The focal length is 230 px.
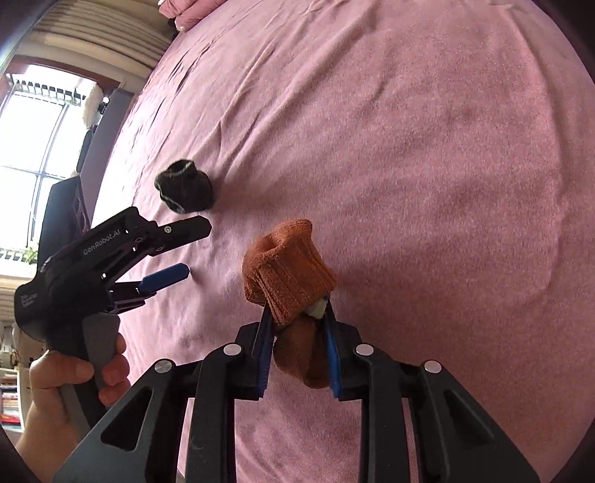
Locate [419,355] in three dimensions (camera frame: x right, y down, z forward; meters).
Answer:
(0.074, 0.063, 0.111)

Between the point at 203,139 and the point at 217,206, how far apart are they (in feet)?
0.388

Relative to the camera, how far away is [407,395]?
0.201 ft

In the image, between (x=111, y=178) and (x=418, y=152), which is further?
(x=111, y=178)

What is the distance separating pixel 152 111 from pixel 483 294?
841mm

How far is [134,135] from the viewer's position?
60.9cm

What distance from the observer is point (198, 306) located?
0.225 m

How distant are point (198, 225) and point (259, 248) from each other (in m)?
0.092

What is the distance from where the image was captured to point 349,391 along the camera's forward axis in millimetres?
63

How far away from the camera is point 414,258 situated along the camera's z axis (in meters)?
0.121

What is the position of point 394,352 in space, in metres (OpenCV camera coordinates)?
(0.060, 0.063, 0.120)

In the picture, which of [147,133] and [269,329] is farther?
[147,133]

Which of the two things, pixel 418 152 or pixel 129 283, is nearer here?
pixel 418 152

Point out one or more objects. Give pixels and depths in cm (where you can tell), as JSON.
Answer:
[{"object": "rolled orange sock", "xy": [288, 275], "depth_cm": 10.3}, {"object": "window", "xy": [33, 130]}]

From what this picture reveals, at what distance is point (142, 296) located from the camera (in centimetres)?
20.4

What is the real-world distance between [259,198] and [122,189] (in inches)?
23.52

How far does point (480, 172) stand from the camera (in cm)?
9.9

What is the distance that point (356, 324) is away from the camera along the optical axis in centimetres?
13.6
